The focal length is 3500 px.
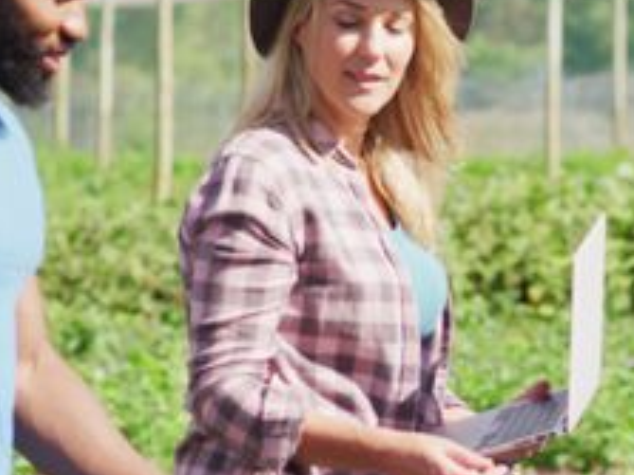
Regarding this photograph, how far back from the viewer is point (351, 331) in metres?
4.04

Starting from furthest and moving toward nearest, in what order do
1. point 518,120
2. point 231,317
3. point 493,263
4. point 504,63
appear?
point 504,63
point 518,120
point 493,263
point 231,317

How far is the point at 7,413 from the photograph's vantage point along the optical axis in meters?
3.66

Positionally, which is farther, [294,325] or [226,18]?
[226,18]

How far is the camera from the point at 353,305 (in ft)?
13.2

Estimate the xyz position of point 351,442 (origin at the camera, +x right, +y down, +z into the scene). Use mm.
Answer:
(39, 231, 3956)

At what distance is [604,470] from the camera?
12.4 meters

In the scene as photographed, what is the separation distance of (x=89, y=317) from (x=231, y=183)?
1338 cm

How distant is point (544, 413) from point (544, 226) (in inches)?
593

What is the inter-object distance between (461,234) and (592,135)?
3438 centimetres

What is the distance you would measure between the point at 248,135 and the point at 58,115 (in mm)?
40648

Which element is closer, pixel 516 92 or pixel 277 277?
pixel 277 277

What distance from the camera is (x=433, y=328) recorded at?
13.8 feet

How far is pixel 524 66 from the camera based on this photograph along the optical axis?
6231 centimetres

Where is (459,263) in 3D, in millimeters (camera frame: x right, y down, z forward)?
(756, 136, 18613)

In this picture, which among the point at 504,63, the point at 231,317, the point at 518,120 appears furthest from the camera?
the point at 504,63

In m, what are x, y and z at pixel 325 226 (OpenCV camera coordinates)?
(0.01, -0.01, 4.02)

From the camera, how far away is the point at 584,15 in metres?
61.3

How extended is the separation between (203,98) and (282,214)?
55848 millimetres

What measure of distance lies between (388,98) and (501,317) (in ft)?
47.9

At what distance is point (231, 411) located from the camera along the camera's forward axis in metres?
3.93

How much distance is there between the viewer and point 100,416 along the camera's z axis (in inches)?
156
